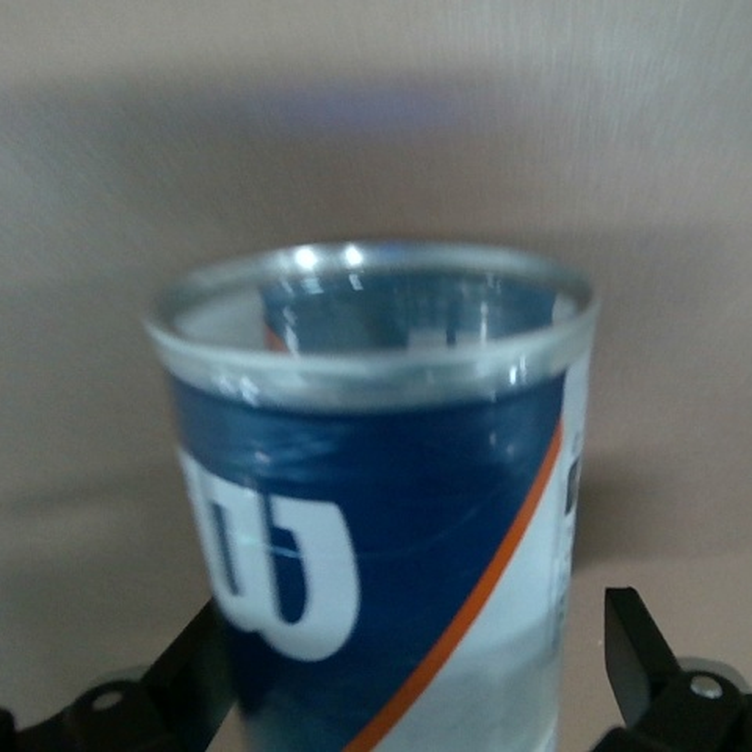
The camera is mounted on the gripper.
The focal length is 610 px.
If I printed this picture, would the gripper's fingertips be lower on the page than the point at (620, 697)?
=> No.
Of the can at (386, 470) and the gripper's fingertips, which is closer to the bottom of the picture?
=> The gripper's fingertips.
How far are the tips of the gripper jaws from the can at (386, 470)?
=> Approximately 3.3 inches.
